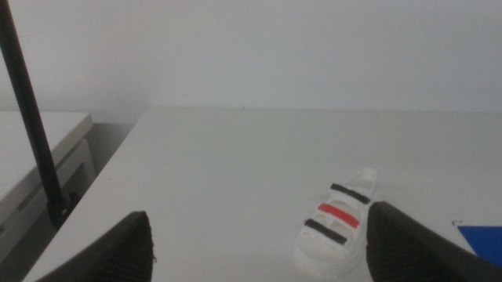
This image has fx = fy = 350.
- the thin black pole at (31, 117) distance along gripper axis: 31.9 centimetres
